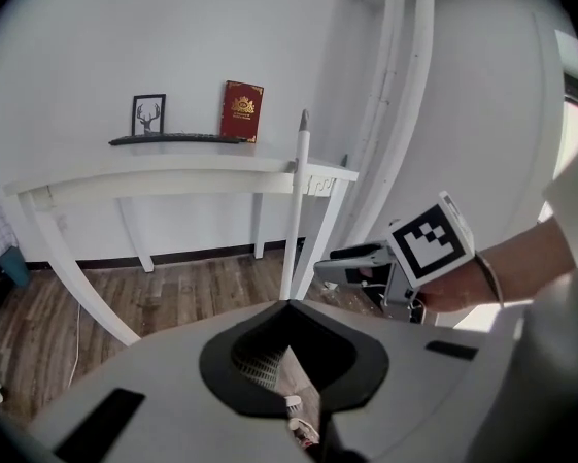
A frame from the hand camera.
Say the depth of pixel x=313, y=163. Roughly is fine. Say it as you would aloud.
thirty centimetres

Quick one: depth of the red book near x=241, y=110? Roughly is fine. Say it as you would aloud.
fifty-seven centimetres

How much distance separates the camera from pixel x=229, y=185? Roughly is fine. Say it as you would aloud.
twenty-six centimetres

